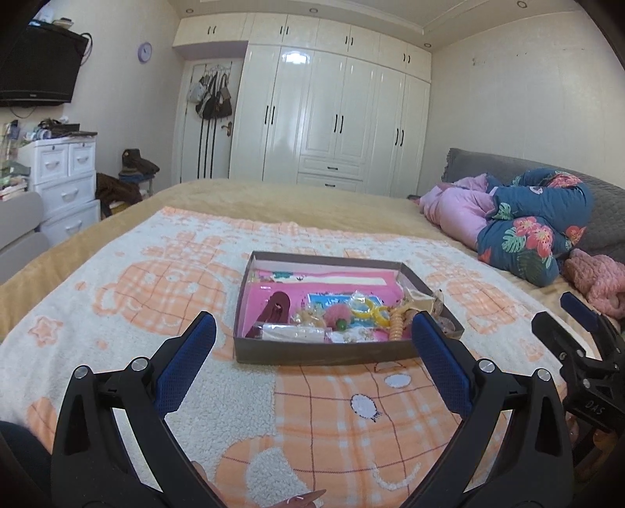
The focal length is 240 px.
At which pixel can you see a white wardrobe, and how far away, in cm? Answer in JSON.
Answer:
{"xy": [336, 121], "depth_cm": 250.2}

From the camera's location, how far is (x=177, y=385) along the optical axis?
0.210 ft

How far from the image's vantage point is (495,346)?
27.6 cm

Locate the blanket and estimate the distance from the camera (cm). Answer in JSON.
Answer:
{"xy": [332, 422], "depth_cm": 17.7}

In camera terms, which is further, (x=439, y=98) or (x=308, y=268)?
(x=439, y=98)

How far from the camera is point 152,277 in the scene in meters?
0.340

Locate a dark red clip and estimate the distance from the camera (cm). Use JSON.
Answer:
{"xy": [275, 309], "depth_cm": 29.0}

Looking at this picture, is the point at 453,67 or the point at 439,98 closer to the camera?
the point at 453,67

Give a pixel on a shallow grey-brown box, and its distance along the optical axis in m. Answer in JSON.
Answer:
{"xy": [320, 355], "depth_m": 0.239}

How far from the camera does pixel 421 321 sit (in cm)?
9.8

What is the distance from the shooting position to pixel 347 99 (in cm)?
240.6

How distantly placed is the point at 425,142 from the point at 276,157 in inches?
75.39

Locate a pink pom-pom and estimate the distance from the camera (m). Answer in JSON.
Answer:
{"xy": [336, 317], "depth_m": 0.295}

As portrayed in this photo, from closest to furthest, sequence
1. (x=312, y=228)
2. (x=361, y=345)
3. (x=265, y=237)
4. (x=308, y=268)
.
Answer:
(x=361, y=345)
(x=308, y=268)
(x=265, y=237)
(x=312, y=228)

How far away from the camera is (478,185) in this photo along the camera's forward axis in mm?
1413

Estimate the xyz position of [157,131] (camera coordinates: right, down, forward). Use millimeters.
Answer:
(-1869, -1418, 2213)

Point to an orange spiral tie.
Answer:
[397, 326]

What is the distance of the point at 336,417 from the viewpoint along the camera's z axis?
18.2 centimetres

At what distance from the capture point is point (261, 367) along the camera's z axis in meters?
0.231

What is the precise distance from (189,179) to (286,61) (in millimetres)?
2044

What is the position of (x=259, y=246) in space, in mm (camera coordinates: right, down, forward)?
(-118, -5, 537)

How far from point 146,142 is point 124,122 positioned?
52.1 cm

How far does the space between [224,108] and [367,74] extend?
186.4 cm
